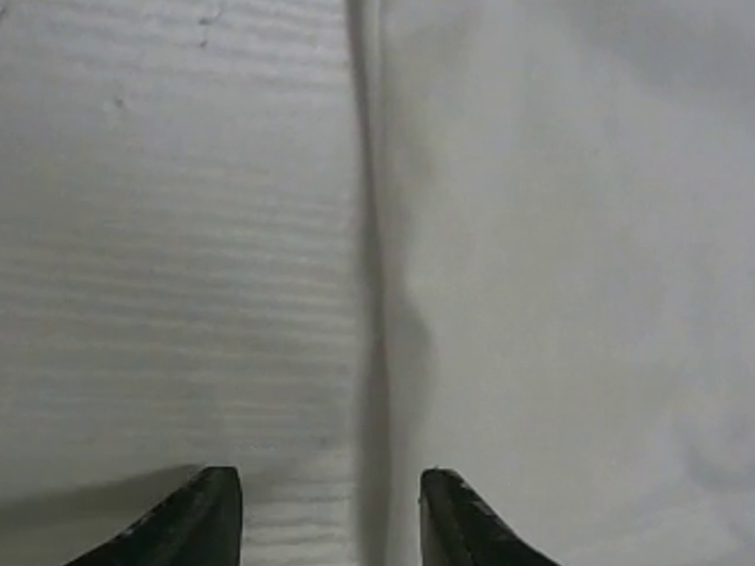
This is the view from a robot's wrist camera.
which way to nudge the arm for the fabric at (737, 105), left or right
Reply in plain English.
The fabric at (737, 105)? right.
Robot self-check: advance 5 cm in gripper direction; still short of the fabric at (737, 105)? Yes or no?
Yes
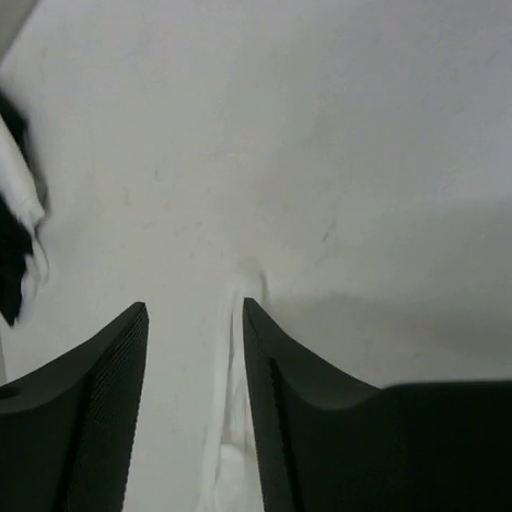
which way to nudge the arm for the fabric at (230, 489), left or right
Reply in plain English.
The fabric at (230, 489)? right.
